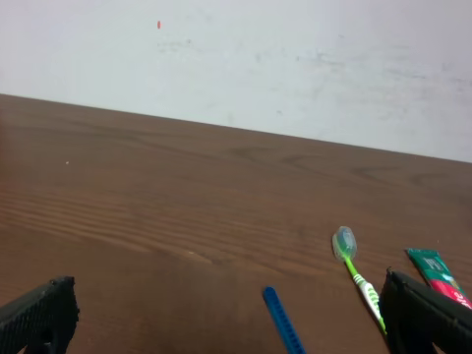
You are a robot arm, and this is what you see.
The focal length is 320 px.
(1) Does nudging the toothbrush at column 343, row 240 toward the right edge of the picture mean closing in on the toothpaste at column 427, row 260 sideways?
1) yes 2) no
Solution: 1) yes
(2) Starting at the toothbrush at column 343, row 240 in the picture, which horizontal direction leads away from the toothpaste at column 427, row 260, right or left?
1) left 2) right
Solution: 1) left
